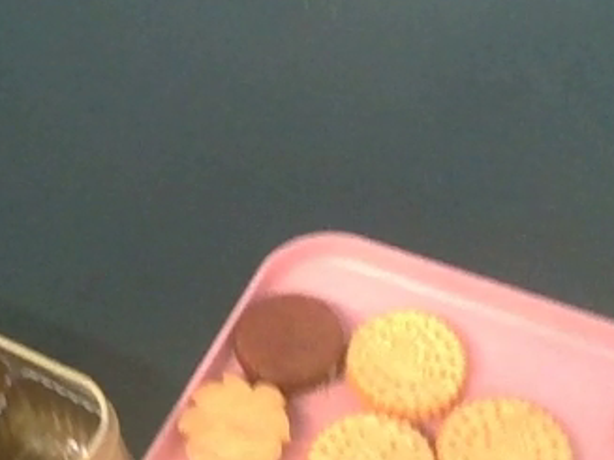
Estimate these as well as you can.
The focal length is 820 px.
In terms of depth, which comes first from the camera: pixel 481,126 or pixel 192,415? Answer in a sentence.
I'd say pixel 192,415.
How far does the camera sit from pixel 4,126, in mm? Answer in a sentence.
Its depth is about 441mm.
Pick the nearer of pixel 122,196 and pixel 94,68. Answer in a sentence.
Pixel 122,196 is closer to the camera.
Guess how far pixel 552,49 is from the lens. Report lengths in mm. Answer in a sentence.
It's 469mm away.
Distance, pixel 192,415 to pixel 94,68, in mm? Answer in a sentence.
My estimate is 246mm.
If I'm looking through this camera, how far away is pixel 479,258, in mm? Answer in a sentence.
It's roughly 376mm from the lens.
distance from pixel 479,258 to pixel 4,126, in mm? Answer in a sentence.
They're about 263mm apart.
